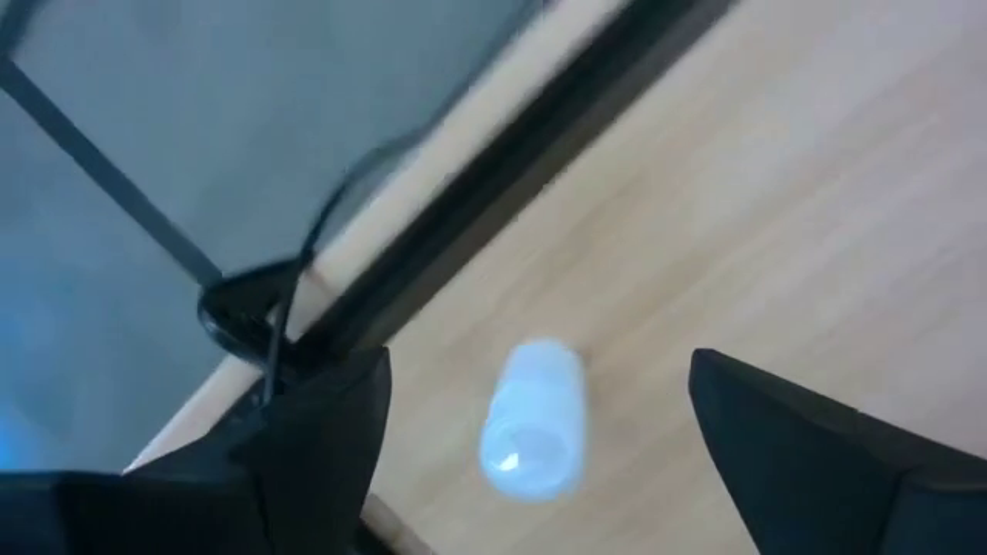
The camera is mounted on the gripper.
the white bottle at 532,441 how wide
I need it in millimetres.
Around 32 millimetres across.

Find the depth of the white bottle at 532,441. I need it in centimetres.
Looks like 15.0 centimetres.

